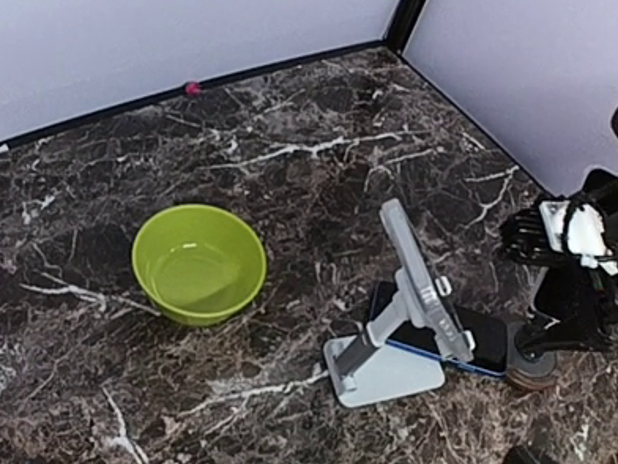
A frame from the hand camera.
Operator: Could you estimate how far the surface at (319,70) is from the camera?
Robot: 753 mm
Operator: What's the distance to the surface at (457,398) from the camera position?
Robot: 489 mm
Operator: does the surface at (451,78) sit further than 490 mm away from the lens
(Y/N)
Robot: Y
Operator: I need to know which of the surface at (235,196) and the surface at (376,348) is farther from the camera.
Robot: the surface at (235,196)
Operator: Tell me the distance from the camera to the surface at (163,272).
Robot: 471 mm
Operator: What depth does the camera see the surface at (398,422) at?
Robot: 459 mm
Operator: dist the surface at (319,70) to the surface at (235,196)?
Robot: 285 mm
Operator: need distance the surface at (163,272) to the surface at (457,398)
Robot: 299 mm
